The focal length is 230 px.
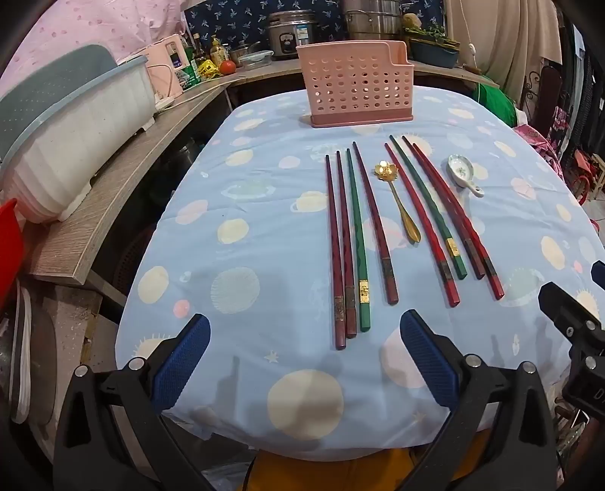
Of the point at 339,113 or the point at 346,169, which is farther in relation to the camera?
the point at 339,113

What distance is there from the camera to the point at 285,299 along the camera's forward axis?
0.183 m

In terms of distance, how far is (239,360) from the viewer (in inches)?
6.14

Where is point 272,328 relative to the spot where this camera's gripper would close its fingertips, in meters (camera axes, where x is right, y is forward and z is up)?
(-0.023, 0.039, -0.029)

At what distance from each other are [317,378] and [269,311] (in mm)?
65

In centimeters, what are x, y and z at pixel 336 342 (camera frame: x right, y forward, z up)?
(2.3, 15.2, -6.8)

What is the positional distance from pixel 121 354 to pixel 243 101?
0.957 metres

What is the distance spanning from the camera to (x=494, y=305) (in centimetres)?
14.0

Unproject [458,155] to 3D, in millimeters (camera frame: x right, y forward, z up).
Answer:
(209, 246, 121)

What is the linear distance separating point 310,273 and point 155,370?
145mm

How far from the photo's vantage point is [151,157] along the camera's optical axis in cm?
28.8

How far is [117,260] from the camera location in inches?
19.74

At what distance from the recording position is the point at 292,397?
0.135 meters

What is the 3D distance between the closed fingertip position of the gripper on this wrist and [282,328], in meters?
0.050

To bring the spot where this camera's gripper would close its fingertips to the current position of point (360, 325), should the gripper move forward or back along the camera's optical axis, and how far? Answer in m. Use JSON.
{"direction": "forward", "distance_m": 0.028}

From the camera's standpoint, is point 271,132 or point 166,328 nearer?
point 166,328

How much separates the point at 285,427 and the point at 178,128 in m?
0.470

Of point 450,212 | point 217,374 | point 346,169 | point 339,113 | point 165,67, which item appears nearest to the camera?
point 217,374

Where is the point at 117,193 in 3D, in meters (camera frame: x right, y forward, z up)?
(-0.242, 0.227, 0.067)

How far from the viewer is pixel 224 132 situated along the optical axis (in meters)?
0.419

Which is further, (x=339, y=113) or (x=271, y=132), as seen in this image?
(x=271, y=132)

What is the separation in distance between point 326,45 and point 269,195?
24.0 cm

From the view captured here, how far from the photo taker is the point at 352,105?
322 millimetres

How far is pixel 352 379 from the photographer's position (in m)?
0.137

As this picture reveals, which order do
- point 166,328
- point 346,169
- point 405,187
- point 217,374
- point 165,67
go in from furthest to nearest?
point 165,67 → point 346,169 → point 405,187 → point 166,328 → point 217,374

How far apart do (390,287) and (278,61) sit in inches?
43.51

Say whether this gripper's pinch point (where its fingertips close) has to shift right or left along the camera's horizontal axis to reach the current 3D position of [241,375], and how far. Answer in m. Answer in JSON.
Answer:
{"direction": "left", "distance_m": 0.045}
